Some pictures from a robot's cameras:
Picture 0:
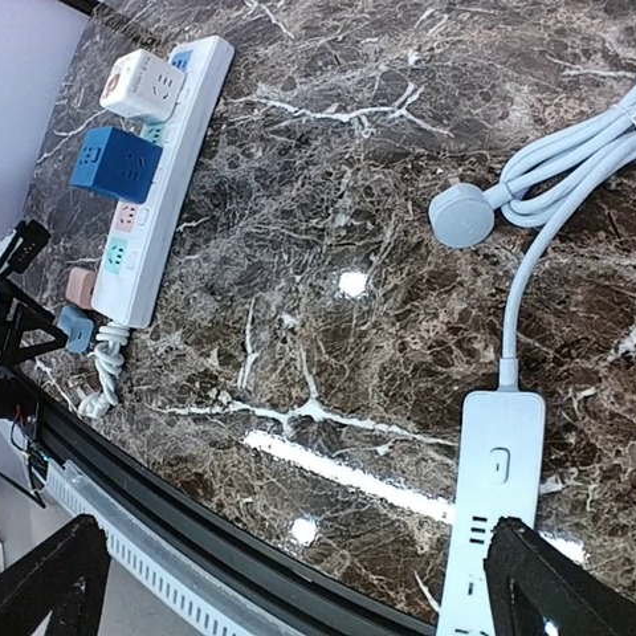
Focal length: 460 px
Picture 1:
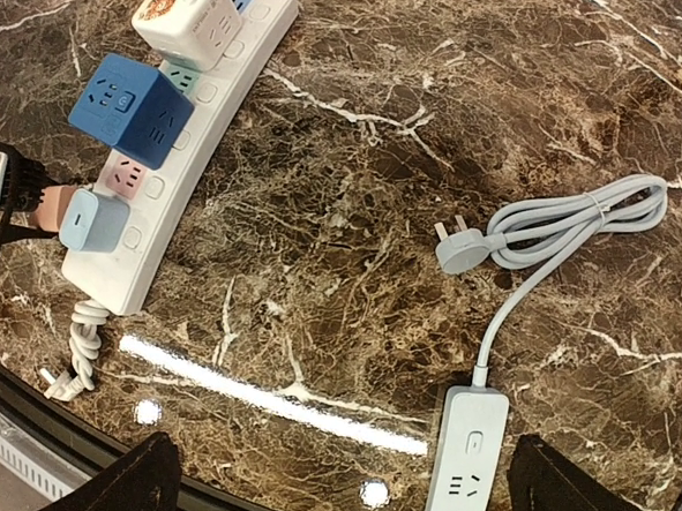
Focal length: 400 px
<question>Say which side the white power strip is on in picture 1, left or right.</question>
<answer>left</answer>
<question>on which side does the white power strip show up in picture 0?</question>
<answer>left</answer>
